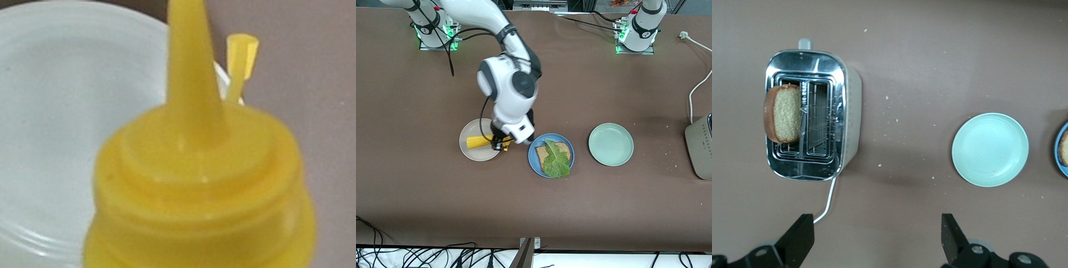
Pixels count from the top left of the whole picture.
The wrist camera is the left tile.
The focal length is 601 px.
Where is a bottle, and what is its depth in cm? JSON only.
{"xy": [201, 231], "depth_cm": 9.7}
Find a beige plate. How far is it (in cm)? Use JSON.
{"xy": [8, 137], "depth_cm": 35.2}
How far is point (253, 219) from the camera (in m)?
0.100
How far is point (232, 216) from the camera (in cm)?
9.8
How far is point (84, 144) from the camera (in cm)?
36.3
